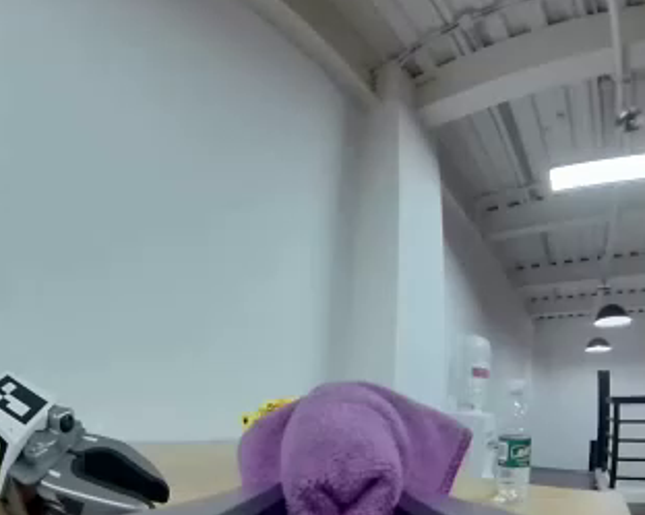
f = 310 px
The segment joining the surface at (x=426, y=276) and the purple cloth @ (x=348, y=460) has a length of 62 inches.
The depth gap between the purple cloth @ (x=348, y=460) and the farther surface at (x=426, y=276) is 59 inches.
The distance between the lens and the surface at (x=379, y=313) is 53 inches.
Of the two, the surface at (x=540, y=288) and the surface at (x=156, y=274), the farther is the surface at (x=540, y=288).
